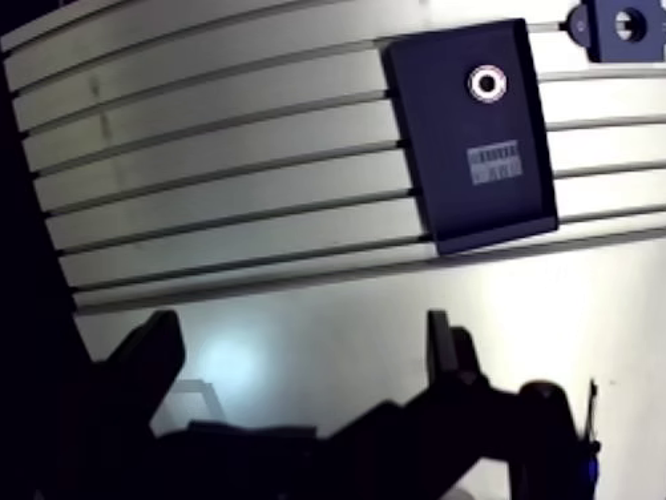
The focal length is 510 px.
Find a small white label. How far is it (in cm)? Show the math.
Pixel: (495, 160)
Edge pixels: (491, 145), (498, 180)
Apparent size = sqrt((498 - 491)**2 + (180 - 145)**2) = 36 px
Physical size ~ 3.5 cm
Distance from the camera = focal length * physical size / apparent size = 510 * 3.5 / 36 = 49.6 cm
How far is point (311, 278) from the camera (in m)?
0.534
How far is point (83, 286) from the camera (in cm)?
54.0
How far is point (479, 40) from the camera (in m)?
0.436
